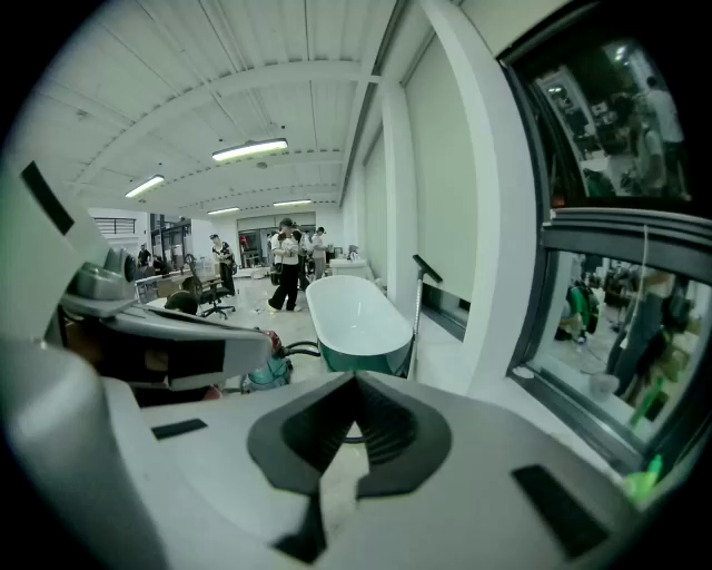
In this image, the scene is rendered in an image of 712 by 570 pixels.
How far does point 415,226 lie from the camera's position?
1.228 meters

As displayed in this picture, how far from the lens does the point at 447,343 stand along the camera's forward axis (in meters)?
0.892

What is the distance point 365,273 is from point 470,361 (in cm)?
189.5

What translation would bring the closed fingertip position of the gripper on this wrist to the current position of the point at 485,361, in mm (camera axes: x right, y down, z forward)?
(448, 207, 361)

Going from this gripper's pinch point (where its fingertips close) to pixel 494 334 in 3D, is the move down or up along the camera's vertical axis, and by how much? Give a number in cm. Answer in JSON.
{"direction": "down", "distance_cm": 10.5}

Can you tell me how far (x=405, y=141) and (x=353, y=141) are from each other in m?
1.625

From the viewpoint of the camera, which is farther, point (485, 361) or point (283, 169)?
point (283, 169)

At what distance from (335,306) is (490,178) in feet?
5.006

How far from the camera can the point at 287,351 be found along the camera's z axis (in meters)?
1.144

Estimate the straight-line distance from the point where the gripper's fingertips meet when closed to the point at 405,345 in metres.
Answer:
0.753

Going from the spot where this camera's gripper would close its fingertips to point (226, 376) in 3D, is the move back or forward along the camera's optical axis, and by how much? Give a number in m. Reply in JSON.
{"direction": "back", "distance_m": 0.026}

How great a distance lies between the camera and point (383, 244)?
2.073 metres

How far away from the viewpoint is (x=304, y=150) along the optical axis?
2620mm

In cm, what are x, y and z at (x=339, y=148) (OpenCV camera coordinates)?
(-32.7, -260.0, 266.9)

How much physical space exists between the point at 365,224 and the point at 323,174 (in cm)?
215.2

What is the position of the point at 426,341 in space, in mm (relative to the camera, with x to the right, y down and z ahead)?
(416, 333, 939)

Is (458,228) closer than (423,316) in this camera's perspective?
Yes

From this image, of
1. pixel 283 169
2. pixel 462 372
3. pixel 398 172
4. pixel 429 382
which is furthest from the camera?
pixel 283 169

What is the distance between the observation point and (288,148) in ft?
8.081

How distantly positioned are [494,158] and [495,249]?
0.881ft

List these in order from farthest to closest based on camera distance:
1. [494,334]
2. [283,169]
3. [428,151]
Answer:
[283,169], [428,151], [494,334]

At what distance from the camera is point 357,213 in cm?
291.4

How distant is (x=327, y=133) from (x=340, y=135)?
23.1cm

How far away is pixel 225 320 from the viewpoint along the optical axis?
232.5 cm

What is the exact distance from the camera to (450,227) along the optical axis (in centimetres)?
87.2

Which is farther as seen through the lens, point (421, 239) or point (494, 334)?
point (421, 239)

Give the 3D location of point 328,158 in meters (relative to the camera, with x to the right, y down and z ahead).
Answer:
(-0.548, -2.457, 2.783)
